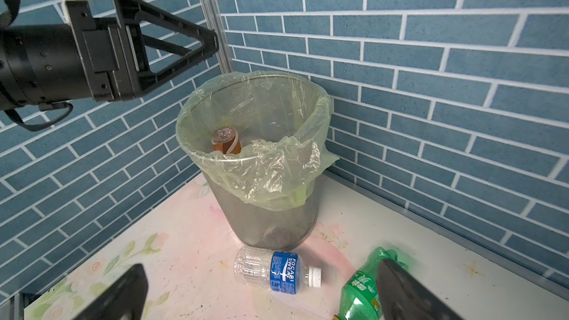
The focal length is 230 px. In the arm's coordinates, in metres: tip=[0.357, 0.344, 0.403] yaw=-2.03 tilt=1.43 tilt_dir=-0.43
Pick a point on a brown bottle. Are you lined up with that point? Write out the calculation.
Brown bottle: at (226, 142)
Going straight down, the gripper lands: below the picture
Gap right in the picture ≈ -0.096 m
Gap up in the picture ≈ 0.348 m
Picture right, in the arm's axes = (cos(yaw), sin(yaw)) = (cos(-2.03), sin(-2.03)) = (-0.443, -0.896)
Picture up, in the arm's axes = (-sin(yaw), cos(yaw)) = (0.896, -0.443)
Move = gap right × picture right + gap up × picture up = -0.096 × (-0.443, -0.896) + 0.348 × (0.896, -0.443) = (0.354, -0.068) m
Goal = tip + move = (0.357, 0.344) + (0.354, -0.068) = (0.711, 0.276) m
Distance to move = √(0.354² + (-0.068)²) = 0.360 m
Lined up (within 0.02 m)? 0.360 ≥ 0.02, so no
